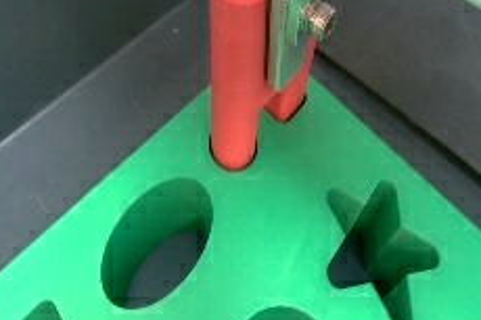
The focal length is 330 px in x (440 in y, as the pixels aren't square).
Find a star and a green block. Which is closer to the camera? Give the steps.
Star: at (385, 254), depth ~ 17.5 cm
Green block: at (272, 231), depth ~ 15.3 cm
Comparison: 15.3 < 17.5
Closer to the camera: green block
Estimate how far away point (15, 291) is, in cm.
13.2
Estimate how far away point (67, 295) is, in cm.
13.3
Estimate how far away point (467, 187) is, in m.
0.23
